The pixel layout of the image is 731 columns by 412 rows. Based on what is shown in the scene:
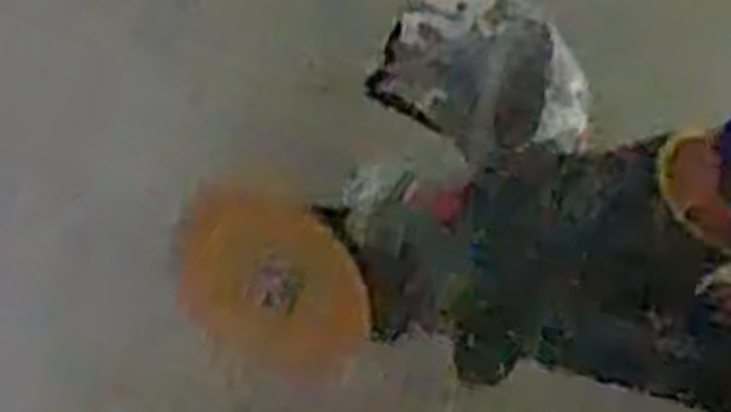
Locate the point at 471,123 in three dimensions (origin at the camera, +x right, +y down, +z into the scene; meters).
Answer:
(0.081, -0.063, 1.028)

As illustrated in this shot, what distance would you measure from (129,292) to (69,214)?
97mm

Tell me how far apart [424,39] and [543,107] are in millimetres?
106

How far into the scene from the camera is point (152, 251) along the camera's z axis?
4.367 feet

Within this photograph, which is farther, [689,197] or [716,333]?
[716,333]

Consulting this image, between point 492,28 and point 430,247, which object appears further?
point 492,28

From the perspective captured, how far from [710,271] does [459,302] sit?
11.2 cm

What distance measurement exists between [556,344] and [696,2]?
158.0 centimetres

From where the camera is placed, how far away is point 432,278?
61.9cm

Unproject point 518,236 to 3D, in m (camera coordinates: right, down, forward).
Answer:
(0.069, 0.014, 0.614)

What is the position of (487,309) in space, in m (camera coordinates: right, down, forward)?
(0.056, 0.048, 0.620)

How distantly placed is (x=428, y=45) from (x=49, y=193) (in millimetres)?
491

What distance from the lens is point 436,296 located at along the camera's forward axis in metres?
0.62

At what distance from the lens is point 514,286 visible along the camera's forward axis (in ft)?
2.02

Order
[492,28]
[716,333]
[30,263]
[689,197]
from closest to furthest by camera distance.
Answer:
[689,197], [716,333], [492,28], [30,263]

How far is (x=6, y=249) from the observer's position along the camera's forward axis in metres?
1.27

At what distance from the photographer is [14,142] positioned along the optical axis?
1.31m

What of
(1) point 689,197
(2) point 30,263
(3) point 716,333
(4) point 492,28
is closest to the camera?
(1) point 689,197

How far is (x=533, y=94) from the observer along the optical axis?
40.17 inches

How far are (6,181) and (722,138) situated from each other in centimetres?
90.6

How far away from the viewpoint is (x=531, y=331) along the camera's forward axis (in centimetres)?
61.9

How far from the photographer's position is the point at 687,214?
536 millimetres

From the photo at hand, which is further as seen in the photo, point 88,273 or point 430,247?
point 88,273
